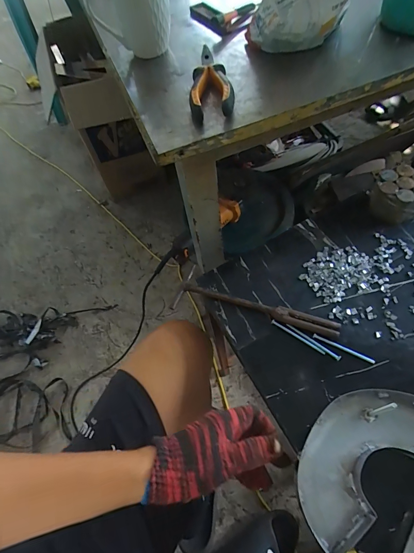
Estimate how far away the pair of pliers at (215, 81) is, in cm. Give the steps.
Edge pixels: (209, 48), (223, 114)
Real size across the line of sight ≈ 8.7 cm
Size in pixels = √((223 - 209)² + (114 - 48)²) = 67 px
Focal length ≈ 310 px
Distance from the camera = focal length · real size / size in pixels = 310 · 8.7 / 67 = 40.3 cm
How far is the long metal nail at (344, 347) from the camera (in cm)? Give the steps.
Edge pixels: (314, 335), (375, 363)
Real size across the line of sight ≈ 8.5 cm
Size in pixels = √((375 - 314)² + (363 - 335)²) = 67 px
Distance from the camera = focal length · real size / size in pixels = 310 · 8.5 / 67 = 39.3 cm
